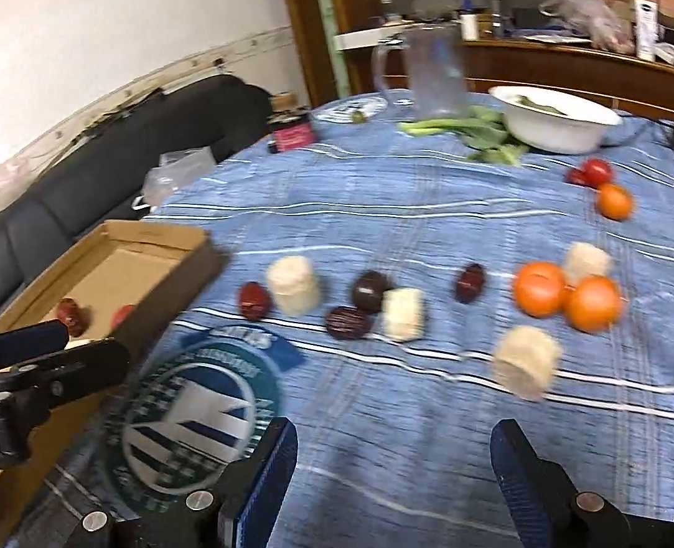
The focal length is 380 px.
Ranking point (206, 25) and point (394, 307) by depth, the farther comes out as point (206, 25).
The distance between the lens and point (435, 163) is 37.7cm.
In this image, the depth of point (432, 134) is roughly 46.0cm.
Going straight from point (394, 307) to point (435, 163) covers 23.7cm.
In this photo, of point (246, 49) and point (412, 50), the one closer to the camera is point (412, 50).
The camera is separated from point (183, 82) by 127.8cm.
